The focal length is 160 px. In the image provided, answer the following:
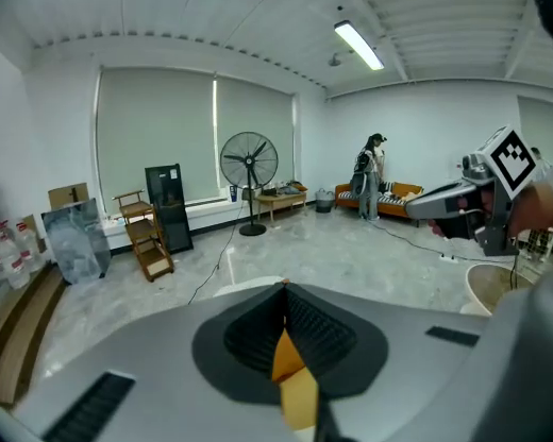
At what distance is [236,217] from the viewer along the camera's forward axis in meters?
2.71

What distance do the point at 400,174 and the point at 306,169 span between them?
6.487 ft

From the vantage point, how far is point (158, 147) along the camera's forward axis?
1.83 metres

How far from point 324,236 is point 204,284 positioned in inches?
63.17

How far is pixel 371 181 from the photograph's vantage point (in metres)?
2.43

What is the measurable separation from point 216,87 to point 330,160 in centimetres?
297.1

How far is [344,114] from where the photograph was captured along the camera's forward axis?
306.5 cm

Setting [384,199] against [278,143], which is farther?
[278,143]

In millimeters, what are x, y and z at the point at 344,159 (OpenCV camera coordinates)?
(1600, -1428, 3422)

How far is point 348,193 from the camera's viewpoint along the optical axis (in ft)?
10.19

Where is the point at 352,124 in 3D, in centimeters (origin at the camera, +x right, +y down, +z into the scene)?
(172.1, -214.6, 300.4)

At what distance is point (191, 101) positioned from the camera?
1.89 m

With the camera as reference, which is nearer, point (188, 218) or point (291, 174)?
point (188, 218)

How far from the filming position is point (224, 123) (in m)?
2.31

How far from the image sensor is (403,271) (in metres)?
1.32

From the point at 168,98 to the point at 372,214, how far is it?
380.9cm

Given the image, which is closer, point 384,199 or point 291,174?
point 384,199

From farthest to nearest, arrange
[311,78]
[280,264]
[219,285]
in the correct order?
1. [311,78]
2. [280,264]
3. [219,285]

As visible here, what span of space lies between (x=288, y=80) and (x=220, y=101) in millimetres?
1522

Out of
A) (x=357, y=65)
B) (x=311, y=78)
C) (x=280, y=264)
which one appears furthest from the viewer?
(x=311, y=78)

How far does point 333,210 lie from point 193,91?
3.40 metres

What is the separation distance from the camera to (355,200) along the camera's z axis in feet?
9.62

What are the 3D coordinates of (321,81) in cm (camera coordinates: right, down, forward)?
(100.8, -310.3, 271.7)
